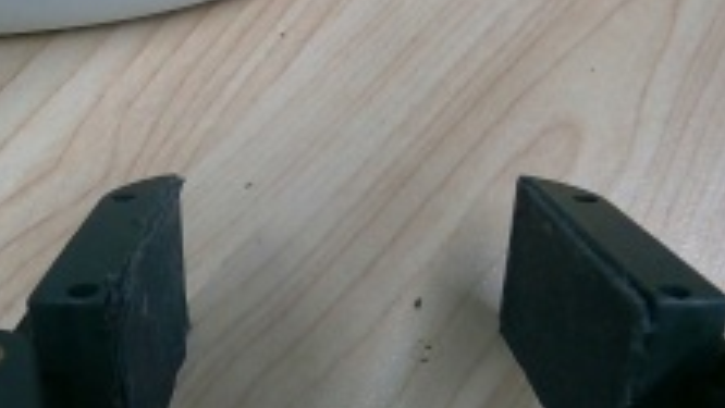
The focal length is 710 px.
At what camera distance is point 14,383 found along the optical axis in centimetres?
6.1

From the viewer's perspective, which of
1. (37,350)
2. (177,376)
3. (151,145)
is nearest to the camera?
(37,350)

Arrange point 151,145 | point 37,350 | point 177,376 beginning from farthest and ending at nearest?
point 151,145
point 177,376
point 37,350

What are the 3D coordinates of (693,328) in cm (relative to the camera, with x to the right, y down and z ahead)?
(3.1, 1.2, 6.9)

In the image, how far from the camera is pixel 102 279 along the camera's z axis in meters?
0.068

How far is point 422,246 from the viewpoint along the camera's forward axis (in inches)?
4.51

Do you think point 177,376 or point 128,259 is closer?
point 128,259

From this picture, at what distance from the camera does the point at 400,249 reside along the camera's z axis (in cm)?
11.4

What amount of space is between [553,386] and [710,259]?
1.89 inches

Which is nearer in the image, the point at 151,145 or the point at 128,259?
the point at 128,259

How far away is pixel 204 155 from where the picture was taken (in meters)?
0.120

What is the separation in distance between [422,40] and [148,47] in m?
0.051

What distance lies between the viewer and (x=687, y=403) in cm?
7.1

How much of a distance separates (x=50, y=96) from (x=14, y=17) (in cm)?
1.5

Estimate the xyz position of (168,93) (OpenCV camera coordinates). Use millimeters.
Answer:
(-35, -20, 126)

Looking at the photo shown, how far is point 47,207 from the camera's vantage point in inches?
4.41

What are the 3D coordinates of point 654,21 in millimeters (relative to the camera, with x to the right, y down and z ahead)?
(56, -35, 144)

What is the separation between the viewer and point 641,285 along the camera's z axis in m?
0.070

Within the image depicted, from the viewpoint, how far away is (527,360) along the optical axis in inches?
3.83

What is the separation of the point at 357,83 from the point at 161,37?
3.8 cm

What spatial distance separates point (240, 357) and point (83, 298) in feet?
0.131

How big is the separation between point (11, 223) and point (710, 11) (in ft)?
0.446

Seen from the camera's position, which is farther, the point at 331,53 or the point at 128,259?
the point at 331,53
